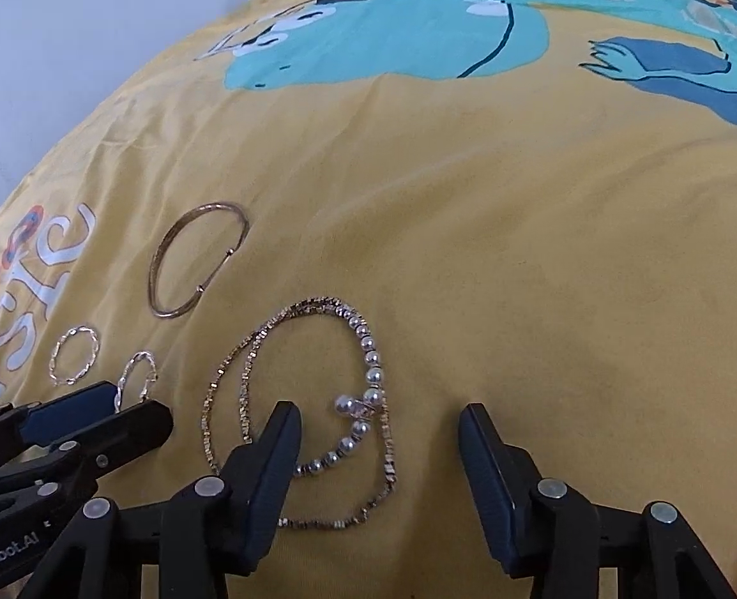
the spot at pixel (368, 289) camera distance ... 5.5 inches
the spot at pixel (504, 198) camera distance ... 5.8 inches
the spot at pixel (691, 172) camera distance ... 5.0 inches
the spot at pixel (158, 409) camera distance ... 5.1 inches
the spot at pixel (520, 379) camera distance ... 4.3 inches
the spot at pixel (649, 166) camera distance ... 5.3 inches
